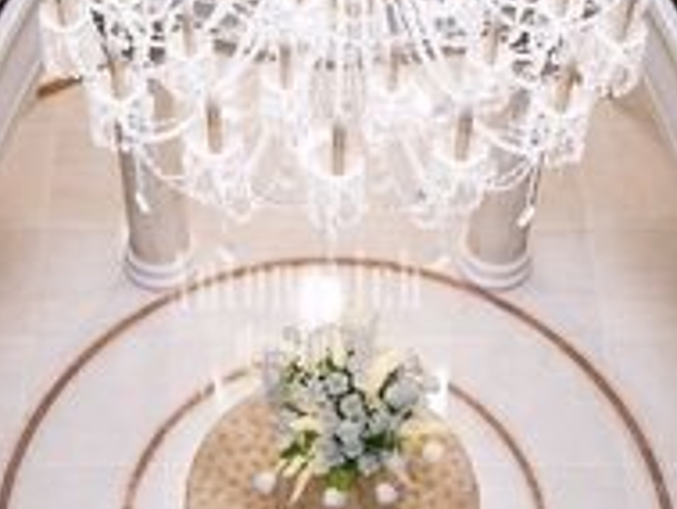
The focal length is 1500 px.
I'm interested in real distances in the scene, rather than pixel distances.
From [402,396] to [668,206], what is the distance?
373cm

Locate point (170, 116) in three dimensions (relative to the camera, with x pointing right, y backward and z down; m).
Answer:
(-1.01, -9.03, -0.82)

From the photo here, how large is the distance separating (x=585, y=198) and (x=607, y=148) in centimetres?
55

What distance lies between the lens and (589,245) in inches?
412

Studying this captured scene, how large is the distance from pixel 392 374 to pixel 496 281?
97.3 inches

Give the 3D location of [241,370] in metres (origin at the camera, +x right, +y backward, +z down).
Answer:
(-0.63, -9.74, 0.76)

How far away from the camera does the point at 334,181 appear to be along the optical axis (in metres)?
5.36

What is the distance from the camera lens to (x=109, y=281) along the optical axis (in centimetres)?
1022

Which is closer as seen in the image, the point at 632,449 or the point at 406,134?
the point at 406,134

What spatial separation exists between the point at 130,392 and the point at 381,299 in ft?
5.96

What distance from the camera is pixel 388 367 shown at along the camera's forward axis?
310 inches

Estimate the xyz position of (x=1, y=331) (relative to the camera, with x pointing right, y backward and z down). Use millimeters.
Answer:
(-2235, -9901, 512)

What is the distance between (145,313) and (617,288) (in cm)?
320

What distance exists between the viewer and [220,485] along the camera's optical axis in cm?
869

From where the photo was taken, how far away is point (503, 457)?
9.34 m

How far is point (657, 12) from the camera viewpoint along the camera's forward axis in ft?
26.3

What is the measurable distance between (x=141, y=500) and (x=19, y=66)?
2.71 m

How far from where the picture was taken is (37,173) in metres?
10.8

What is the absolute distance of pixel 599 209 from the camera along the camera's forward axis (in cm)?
1070
